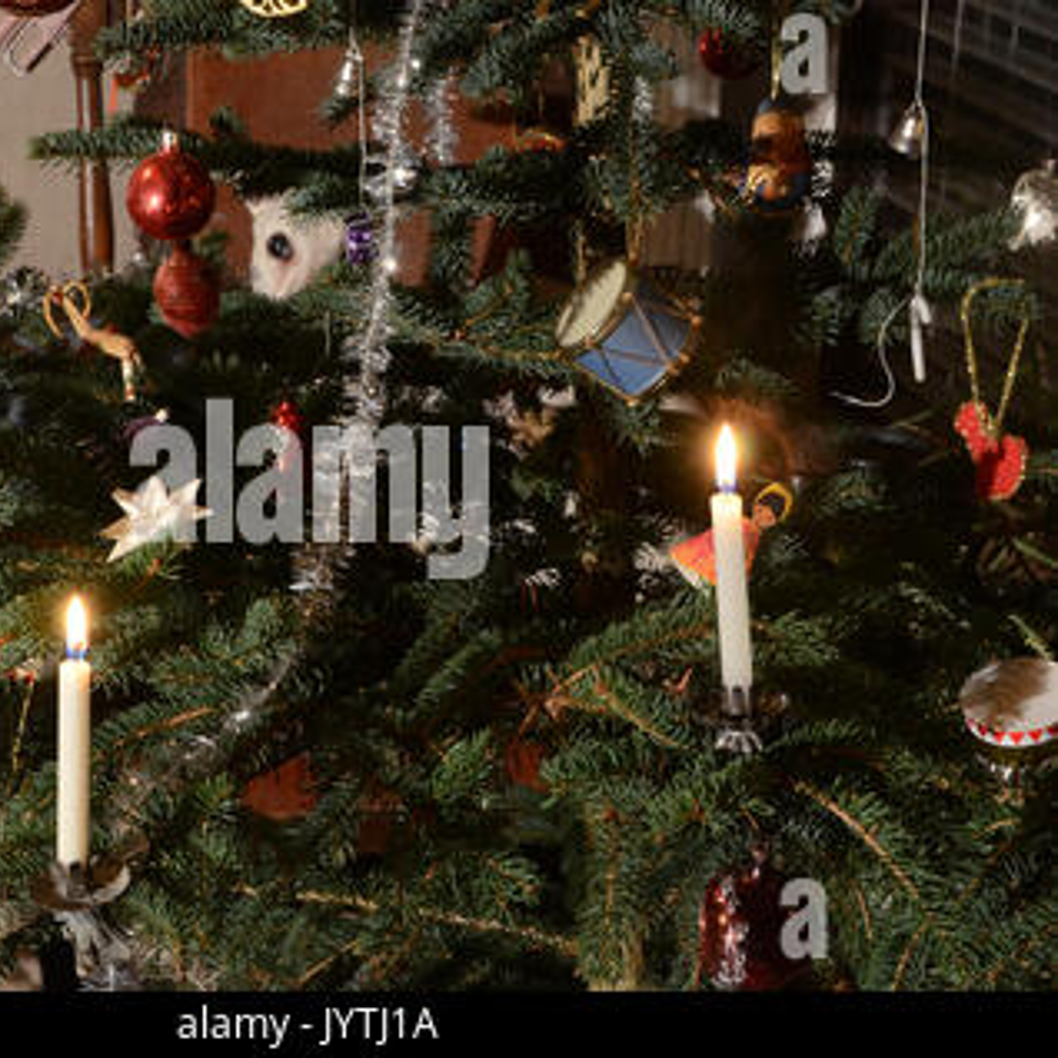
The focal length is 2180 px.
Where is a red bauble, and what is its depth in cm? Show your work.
Pixel: (746, 929)
Opposite edges: (750, 989), (756, 853)
Apparent size = sqrt((756 - 750)^2 + (989 - 853)^2) = 136 px
Actual size ≈ 5.1 cm
Distance = focal length * actual size / apparent size = 2180 * 5.1 / 136 = 81.8 cm
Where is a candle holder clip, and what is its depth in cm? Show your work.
Pixel: (91, 919)
Opposite edges: (71, 866), (118, 989)
Apparent size = sqrt((118 - 71)^2 + (989 - 866)^2) = 132 px
Actual size ≈ 5.1 cm
Distance = focal length * actual size / apparent size = 2180 * 5.1 / 132 = 84.2 cm
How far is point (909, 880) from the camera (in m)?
0.807
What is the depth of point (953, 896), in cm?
81.0
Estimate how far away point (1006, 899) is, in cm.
81.1
